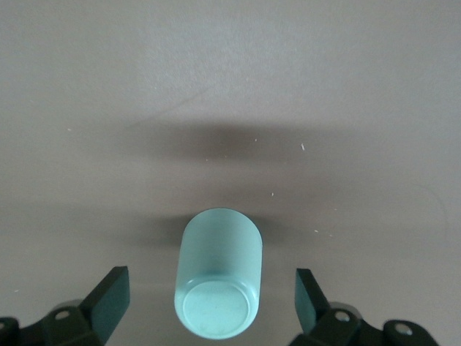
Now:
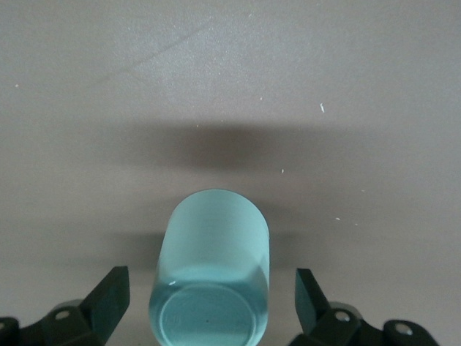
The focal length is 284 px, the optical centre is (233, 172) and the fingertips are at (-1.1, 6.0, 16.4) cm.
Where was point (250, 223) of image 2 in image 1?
[248, 236]
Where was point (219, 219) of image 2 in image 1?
[224, 235]
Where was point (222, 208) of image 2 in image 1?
[226, 225]
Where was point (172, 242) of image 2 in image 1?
[188, 253]
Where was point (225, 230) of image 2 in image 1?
[229, 243]
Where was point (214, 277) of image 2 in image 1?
[221, 277]
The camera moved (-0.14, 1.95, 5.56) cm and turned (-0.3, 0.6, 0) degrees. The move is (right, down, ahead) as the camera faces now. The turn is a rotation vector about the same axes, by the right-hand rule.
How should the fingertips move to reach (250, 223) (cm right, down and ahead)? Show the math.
Same point in image 1: (248, 236)
Lens distortion: small, but the shift is too small to rely on once the turn is undone
Depth by eye ~ 17.3 cm
Right of the camera = (x - centre x) * depth / focal length = (250 - 233) * 17.3 / 284 = 1.0 cm
Down from the camera = (y - centre y) * depth / focal length = (223 - 172) * 17.3 / 284 = 3.1 cm
Offset = (right, down, depth) - fingertips = (1.0, 3.1, 17.3) - (-1.1, 6.0, 16.4) = (2.1, -2.9, 0.9) cm
Between the fingers? no
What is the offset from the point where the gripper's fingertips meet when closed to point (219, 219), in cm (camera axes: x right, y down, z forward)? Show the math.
Same point in image 1: (224, 235)
Lens distortion: small
With the camera's turn undone = (224, 235) rotated by (0.3, -0.6, 0) degrees = (221, 233)
Disparity in y = 233 - 219 = 14 px
Pixels from centre = 233 - 172 = 61 px
Depth = (focal length * move down - pixels from centre * move ahead) / disparity = (284 * 1.95 - 61 * 5.56) / 14 = (553.8 - 339.16) / 14 = 214.64 / 14 = 15.3 cm
Right of the camera = (x - centre x) * depth / focal length = (219 - 233) * 15.3 / 284 = -0.8 cm
Down from the camera = (y - centre y) * depth / focal length = (219 - 172) * 15.3 / 284 = 2.5 cm
Offset = (right, down, depth) - fingertips = (-0.8, 2.5, 15.3) - (-1.1, 6.0, 16.4) = (0.3, -3.5, -1.1) cm
Between the fingers? no
